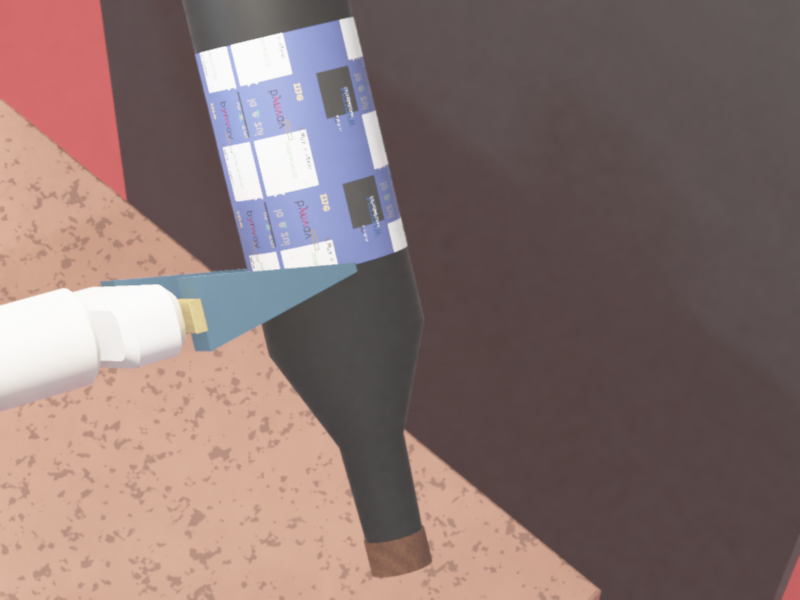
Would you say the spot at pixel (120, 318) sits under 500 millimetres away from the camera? Nope
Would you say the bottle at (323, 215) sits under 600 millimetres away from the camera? Nope
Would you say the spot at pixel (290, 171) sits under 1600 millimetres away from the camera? Yep
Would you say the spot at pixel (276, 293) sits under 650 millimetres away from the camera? Nope
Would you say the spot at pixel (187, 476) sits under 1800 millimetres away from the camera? Yep
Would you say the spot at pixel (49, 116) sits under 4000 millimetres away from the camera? Yep
